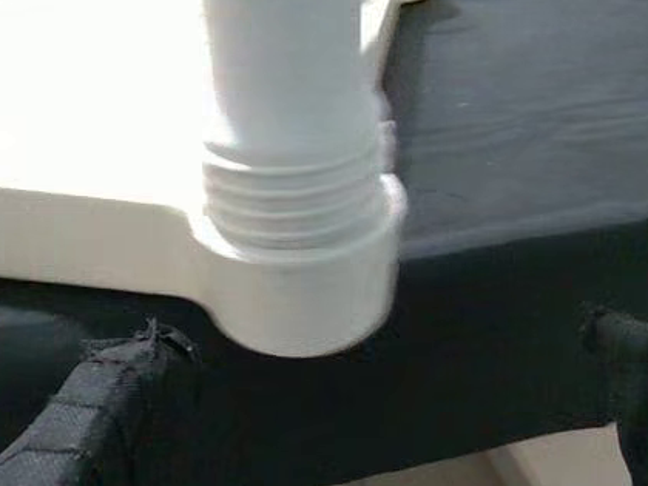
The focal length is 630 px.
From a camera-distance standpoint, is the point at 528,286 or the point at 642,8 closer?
the point at 528,286

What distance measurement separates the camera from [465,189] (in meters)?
0.224

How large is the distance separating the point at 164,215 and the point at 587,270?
14.2cm

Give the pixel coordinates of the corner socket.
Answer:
(304, 280)

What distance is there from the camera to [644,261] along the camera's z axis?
0.702 ft

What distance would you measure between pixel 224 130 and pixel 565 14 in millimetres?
342

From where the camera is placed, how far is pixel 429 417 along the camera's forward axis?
225 millimetres

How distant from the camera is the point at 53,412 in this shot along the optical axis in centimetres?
7.1

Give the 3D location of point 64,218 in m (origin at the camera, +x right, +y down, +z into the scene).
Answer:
(-0.071, -0.007, 0.174)

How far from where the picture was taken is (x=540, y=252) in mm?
206

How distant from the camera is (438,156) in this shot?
0.803 feet

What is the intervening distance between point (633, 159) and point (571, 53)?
0.124 m

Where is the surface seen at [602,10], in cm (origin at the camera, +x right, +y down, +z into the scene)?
(18.2, -15.2, 40.6)

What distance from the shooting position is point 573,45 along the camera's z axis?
35.1 centimetres

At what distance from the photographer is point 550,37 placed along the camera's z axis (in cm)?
36.3

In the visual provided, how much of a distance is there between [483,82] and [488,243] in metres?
0.134

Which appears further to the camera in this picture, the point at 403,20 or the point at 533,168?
the point at 403,20

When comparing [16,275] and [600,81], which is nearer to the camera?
[16,275]
